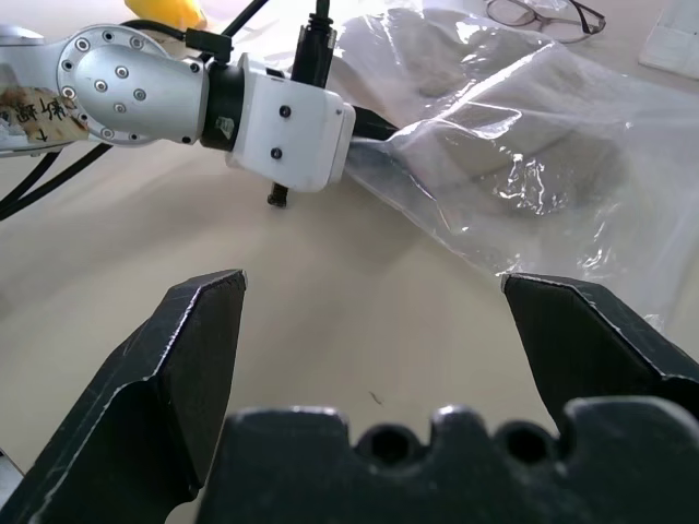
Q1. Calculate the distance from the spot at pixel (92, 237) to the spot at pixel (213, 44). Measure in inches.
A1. approx. 5.1 in

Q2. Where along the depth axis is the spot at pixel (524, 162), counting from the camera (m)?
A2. approx. 0.224 m

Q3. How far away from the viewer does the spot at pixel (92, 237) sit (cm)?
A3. approx. 24.6 cm

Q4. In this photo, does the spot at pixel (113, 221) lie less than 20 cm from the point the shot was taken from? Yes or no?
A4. no

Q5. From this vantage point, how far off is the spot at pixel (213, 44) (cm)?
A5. approx. 21.2 cm

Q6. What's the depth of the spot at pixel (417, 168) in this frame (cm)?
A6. approx. 23.3 cm

